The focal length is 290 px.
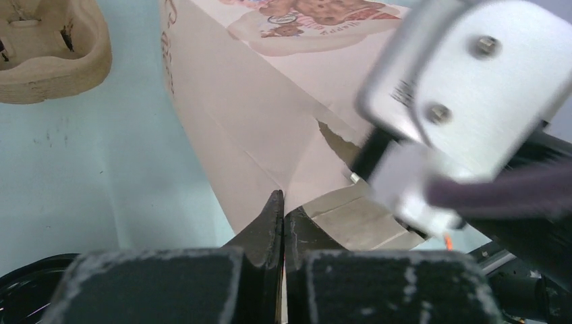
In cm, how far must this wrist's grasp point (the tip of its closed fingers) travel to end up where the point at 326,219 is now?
7.0

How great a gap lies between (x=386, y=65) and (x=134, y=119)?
29.0cm

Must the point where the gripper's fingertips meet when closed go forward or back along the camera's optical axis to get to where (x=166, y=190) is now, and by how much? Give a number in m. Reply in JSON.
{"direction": "forward", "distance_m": 0.148}

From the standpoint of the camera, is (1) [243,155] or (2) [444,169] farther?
(1) [243,155]

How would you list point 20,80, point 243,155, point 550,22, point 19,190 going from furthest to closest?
1. point 19,190
2. point 20,80
3. point 243,155
4. point 550,22

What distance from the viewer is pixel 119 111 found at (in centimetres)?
29.5

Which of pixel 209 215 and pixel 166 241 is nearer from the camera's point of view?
pixel 166 241

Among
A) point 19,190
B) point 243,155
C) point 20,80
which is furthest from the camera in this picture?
point 19,190

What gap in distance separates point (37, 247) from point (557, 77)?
339mm

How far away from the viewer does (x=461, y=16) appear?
7.1cm

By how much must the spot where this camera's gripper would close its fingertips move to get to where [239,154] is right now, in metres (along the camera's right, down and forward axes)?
(-0.025, -0.023, 0.008)

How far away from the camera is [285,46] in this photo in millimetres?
142

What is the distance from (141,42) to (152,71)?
0.04 metres

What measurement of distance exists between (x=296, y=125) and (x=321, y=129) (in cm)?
1.4

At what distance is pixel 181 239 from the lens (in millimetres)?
294

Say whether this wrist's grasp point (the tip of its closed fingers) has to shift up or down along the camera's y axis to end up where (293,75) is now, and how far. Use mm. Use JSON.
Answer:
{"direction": "up", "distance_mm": 57}

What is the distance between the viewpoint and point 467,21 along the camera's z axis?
71 millimetres

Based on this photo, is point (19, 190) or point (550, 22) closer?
point (550, 22)

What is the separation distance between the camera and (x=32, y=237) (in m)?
0.24

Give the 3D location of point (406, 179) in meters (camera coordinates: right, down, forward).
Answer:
(0.033, 0.005, 0.080)

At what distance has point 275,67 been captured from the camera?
0.13m

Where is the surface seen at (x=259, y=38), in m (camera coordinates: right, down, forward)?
(-0.014, -0.064, 0.148)

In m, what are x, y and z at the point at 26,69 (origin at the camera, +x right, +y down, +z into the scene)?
(-0.186, -0.067, 0.205)

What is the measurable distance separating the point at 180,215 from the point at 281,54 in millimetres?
220

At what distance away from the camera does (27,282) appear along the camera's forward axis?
185 mm

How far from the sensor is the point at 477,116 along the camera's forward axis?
75 millimetres

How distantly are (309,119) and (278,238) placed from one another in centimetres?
5.7
